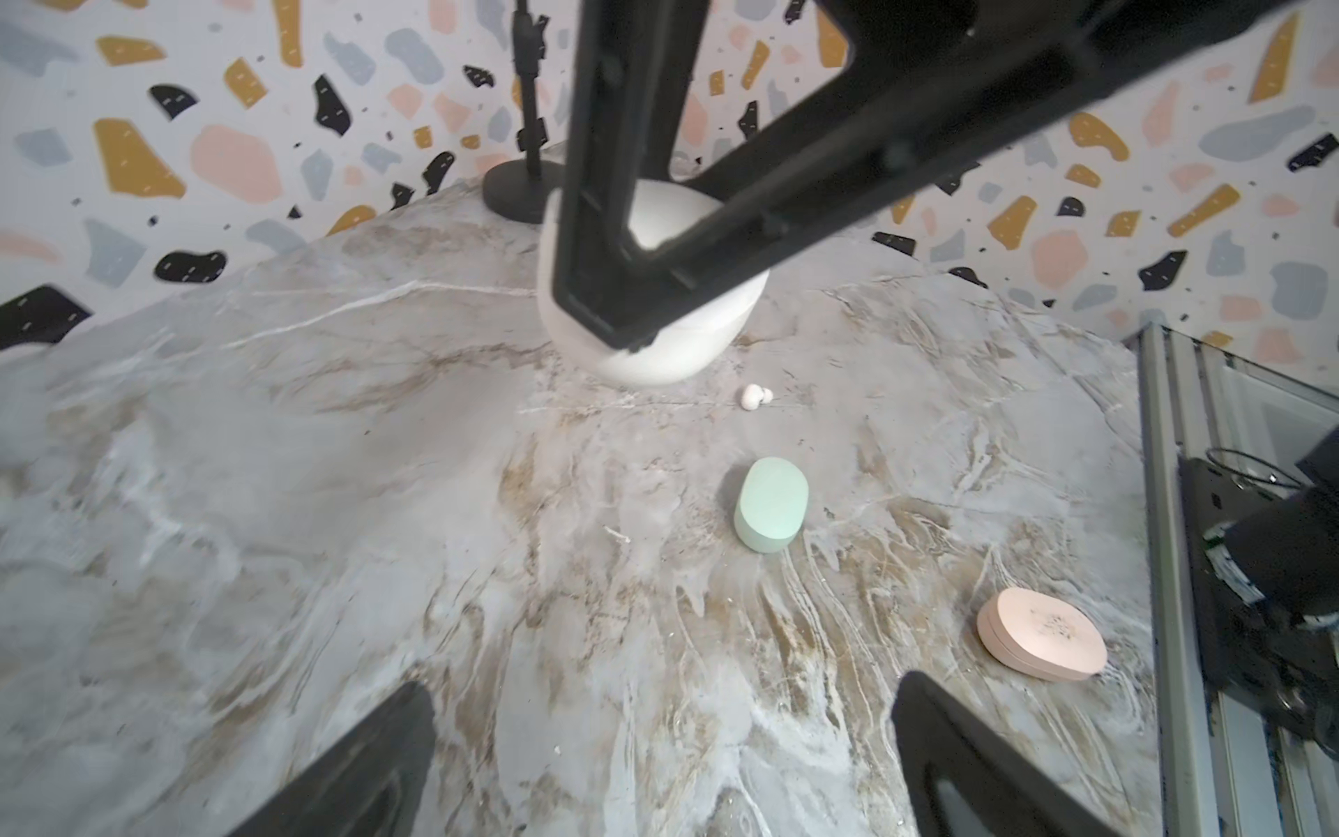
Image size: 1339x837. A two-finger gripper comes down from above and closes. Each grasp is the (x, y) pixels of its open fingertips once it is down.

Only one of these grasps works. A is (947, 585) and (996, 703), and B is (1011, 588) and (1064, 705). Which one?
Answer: B

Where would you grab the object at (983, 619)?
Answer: [[964, 627], [1093, 682]]

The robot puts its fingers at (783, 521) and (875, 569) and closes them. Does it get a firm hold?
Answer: No

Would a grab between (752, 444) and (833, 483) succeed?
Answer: No

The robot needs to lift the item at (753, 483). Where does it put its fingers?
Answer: [[723, 490], [810, 533]]

